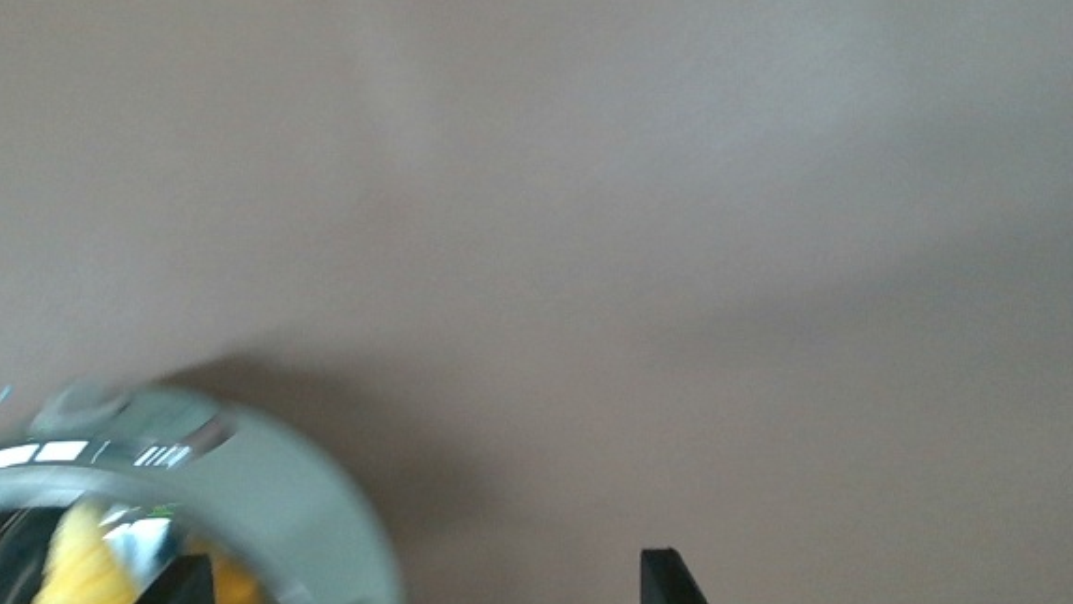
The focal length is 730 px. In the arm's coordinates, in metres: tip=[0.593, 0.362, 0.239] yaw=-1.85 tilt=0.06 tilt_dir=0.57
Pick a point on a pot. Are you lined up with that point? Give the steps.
Pot: pixel (270, 492)
Where the gripper would land: (475, 376)
Gap right in the picture ≈ -0.087 m
Gap up in the picture ≈ -0.035 m
Picture right, in the arm's axes = (cos(yaw), sin(yaw)) = (cos(-1.85), sin(-1.85)) = (-0.276, -0.961)
Picture up, in the arm's axes = (-sin(yaw), cos(yaw)) = (0.961, -0.276)
Move = gap right · picture right + gap up · picture up = -0.087 · (-0.276, -0.961) + (-0.035) · (0.961, -0.276) = (-0.010, 0.093) m
Goal = tip + move = (0.593, 0.362) + (-0.010, 0.093) = (0.583, 0.455) m
Distance to move = √((-0.010)² + 0.093²) = 0.094 m
Lined up (within 0.02 m)? 0.094 ≥ 0.02, so no
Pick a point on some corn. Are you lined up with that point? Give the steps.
Corn: pixel (64, 595)
Where the gripper would land: (475, 376)
Gap right in the picture ≈ -0.166 m
Gap up in the picture ≈ -0.070 m
Picture right, in the arm's axes = (cos(yaw), sin(yaw)) = (cos(-1.85), sin(-1.85)) = (-0.276, -0.961)
Picture up, in the arm's axes = (-sin(yaw), cos(yaw)) = (0.961, -0.276)
Move = gap right · picture right + gap up · picture up = -0.166 · (-0.276, -0.961) + (-0.070) · (0.961, -0.276) = (-0.021, 0.179) m
Goal = tip + move = (0.593, 0.362) + (-0.021, 0.179) = (0.572, 0.541) m
Distance to move = √((-0.021)² + 0.179²) = 0.180 m
Lined up (within 0.02 m)? 0.180 ≥ 0.02, so no
